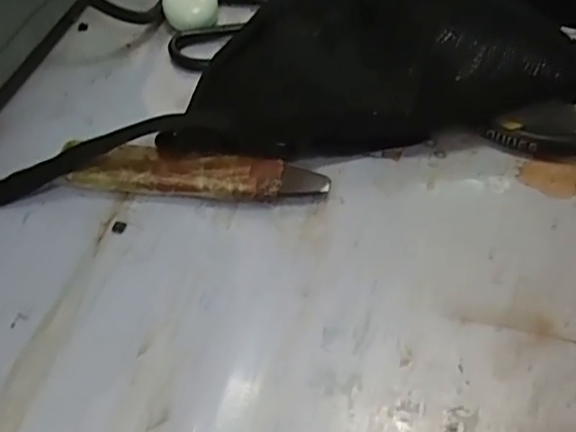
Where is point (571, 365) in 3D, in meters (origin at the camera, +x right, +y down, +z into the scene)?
(0.151, 0.080, 0.310)

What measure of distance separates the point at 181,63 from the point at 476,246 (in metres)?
0.282

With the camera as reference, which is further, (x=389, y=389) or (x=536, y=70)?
(x=536, y=70)

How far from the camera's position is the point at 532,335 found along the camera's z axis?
1.061 ft

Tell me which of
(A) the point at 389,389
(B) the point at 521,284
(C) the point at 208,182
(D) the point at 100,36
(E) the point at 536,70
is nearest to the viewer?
(A) the point at 389,389

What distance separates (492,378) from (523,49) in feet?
0.805

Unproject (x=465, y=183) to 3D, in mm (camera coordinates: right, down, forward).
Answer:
(121, -22, 397)

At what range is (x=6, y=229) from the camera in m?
0.386

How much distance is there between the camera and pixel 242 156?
0.395m

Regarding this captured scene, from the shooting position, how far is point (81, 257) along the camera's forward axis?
370 millimetres

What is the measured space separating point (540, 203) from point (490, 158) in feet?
0.157

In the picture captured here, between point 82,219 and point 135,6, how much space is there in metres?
0.261

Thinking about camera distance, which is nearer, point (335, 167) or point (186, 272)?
point (186, 272)

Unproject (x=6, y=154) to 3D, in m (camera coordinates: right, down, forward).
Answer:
(-0.204, -0.045, 0.422)

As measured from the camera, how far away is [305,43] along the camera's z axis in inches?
16.78

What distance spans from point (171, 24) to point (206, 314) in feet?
0.967

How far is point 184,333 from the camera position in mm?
331

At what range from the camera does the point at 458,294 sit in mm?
343

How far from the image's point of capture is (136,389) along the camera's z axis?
12.30 inches

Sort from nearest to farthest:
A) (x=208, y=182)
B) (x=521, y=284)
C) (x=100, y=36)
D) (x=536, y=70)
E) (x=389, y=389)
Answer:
(x=389, y=389) < (x=521, y=284) < (x=208, y=182) < (x=536, y=70) < (x=100, y=36)

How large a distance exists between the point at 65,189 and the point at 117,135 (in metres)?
0.051

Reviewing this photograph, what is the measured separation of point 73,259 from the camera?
370 mm

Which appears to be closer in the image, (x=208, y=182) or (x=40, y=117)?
(x=208, y=182)
